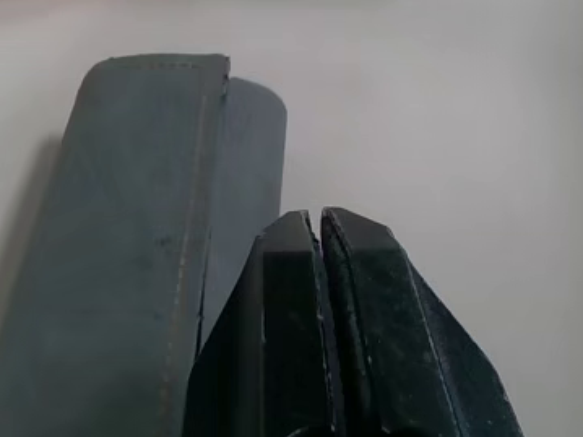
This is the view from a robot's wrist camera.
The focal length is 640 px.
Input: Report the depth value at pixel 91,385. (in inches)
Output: 5.2 in
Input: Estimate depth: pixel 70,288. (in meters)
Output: 0.145 m
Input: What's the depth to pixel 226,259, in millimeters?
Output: 154 mm
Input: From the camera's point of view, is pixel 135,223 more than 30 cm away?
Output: nope
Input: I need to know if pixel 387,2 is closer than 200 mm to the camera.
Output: nope
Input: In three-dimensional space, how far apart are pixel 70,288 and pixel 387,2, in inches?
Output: 7.3 in
